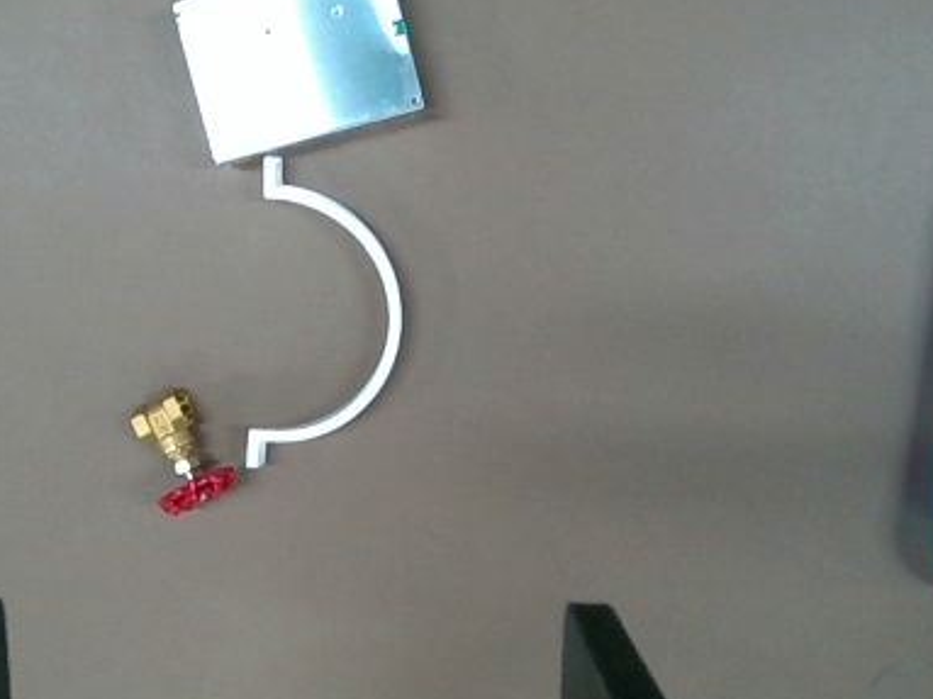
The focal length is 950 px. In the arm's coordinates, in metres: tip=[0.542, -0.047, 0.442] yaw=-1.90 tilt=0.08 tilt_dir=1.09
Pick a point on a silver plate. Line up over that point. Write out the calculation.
Silver plate: at (295, 54)
Where the gripper would land: (383, 341)
Offset right in the image ≈ -0.047 m
Offset up in the image ≈ 0.176 m
Image right, in the arm's axes = (cos(yaw), sin(yaw)) = (cos(-1.90), sin(-1.90)) = (-0.323, -0.946)
Image up, in the arm's axes = (-sin(yaw), cos(yaw)) = (0.946, -0.323)
Move = offset right × image right + offset up × image up = -0.047 × (-0.323, -0.946) + 0.176 × (0.946, -0.323) = (0.182, -0.012) m
Target = tip + move = (0.542, -0.047) + (0.182, -0.012) = (0.724, -0.059) m
Length of the move = √(0.182² + (-0.012)²) = 0.182 m
Lined up already (within 0.02 m)? 0.182 ≥ 0.02, so no
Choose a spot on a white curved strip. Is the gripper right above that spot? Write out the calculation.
White curved strip: at (278, 191)
Where the gripper would land: (383, 341)
Offset right in the image ≈ -0.062 m
Offset up in the image ≈ 0.097 m
Image right, in the arm's axes = (cos(yaw), sin(yaw)) = (cos(-1.90), sin(-1.90)) = (-0.323, -0.946)
Image up, in the arm's axes = (-sin(yaw), cos(yaw)) = (0.946, -0.323)
Move = offset right × image right + offset up × image up = -0.062 × (-0.323, -0.946) + 0.097 × (0.946, -0.323) = (0.112, 0.027) m
Target = tip + move = (0.542, -0.047) + (0.112, 0.027) = (0.654, -0.020) m
Length of the move = √(0.112² + 0.027²) = 0.115 m
Lined up (within 0.02 m)? 0.115 ≥ 0.02, so no
